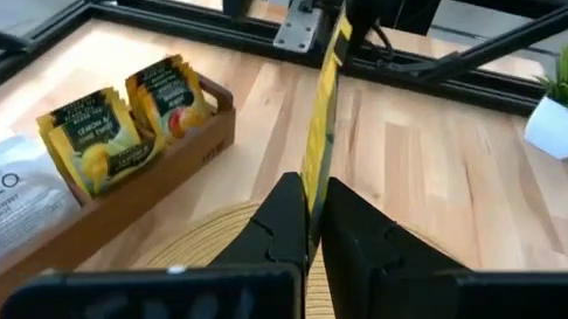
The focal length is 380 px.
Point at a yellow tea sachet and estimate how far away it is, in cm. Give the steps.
Location: (99, 146)
Endpoints: (65, 168), (132, 123)
Apparent span = sqrt((132 - 65)^2 + (168 - 123)^2) = 81 px
Real span: about 6.4 cm
Depth = focal length * real span / apparent span = 380 * 6.4 / 81 = 30.0 cm
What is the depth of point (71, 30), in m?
0.528
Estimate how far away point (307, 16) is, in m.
0.597
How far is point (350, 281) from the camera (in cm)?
7.3
